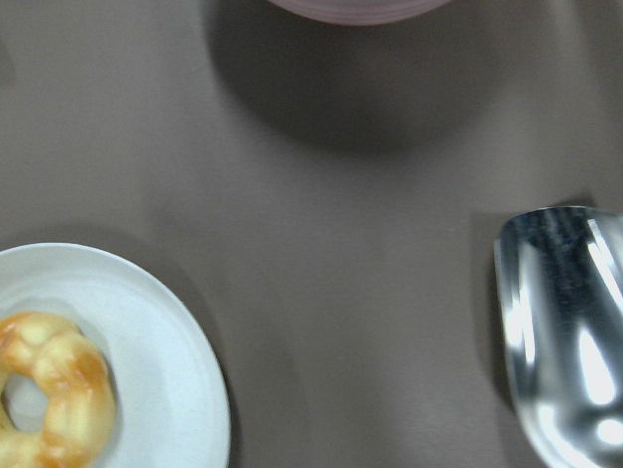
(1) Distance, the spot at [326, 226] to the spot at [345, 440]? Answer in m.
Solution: About 0.128 m.
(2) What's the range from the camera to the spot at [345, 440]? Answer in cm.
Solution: The spot at [345, 440] sits about 27.2 cm away.
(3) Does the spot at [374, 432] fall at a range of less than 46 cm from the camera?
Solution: Yes.
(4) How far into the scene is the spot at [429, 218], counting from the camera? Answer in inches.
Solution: Around 10.7 in.
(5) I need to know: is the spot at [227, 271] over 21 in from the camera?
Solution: No.
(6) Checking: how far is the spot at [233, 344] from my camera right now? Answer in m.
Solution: Its depth is about 0.279 m.
